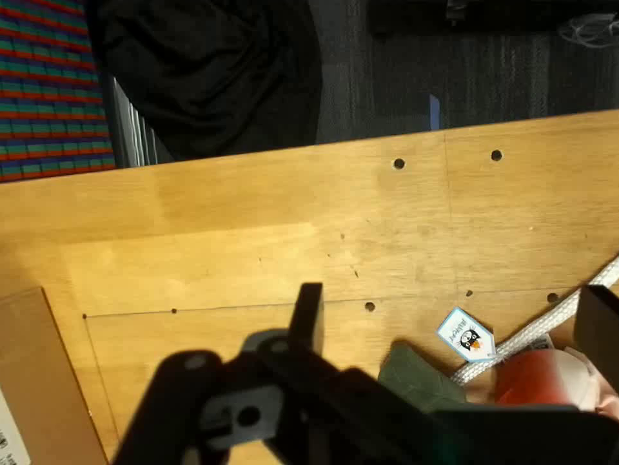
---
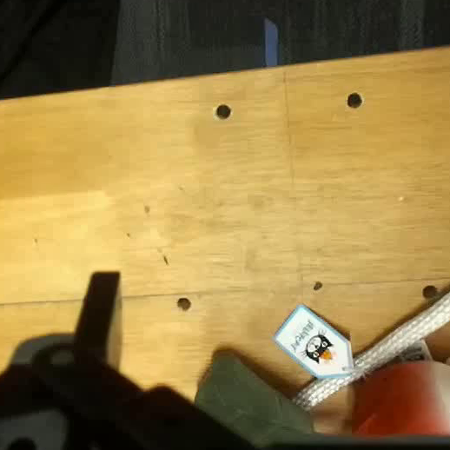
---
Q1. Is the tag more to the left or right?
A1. Right

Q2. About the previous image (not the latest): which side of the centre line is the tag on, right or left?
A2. Right

